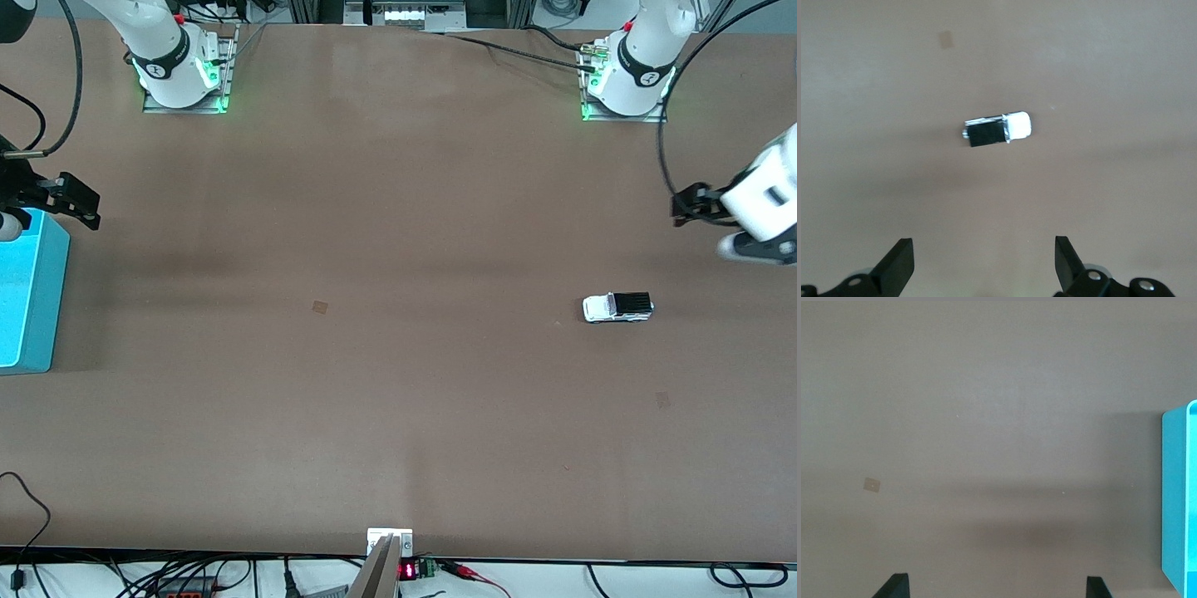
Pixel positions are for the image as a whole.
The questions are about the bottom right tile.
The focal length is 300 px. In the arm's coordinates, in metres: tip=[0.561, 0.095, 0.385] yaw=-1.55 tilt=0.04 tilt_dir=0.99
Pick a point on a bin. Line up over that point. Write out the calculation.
Bin: pixel (1175, 511)
Spot straight below the gripper: (1019, 486)
Error right in the image ~ 0.257 m
Error up in the image ~ -0.038 m
Image right, in the arm's axes = (cos(yaw), sin(yaw)) = (cos(-1.55), sin(-1.55)) = (0.021, -1.000)
Image up, in the arm's axes = (-sin(yaw), cos(yaw)) = (1.000, 0.021)
Move = error right * image right + error up * image up = 0.257 * (0.021, -1.000) + (-0.038) * (1.000, 0.021) = (-0.033, -0.258) m
New position = tip + move = (0.561, 0.095) + (-0.033, -0.258) = (0.528, -0.163) m
Distance to move = sqrt((-0.033)**2 + (-0.258)**2) = 0.260 m
Lined up to begin with (within 0.02 m)? 0.260 >= 0.02, so no
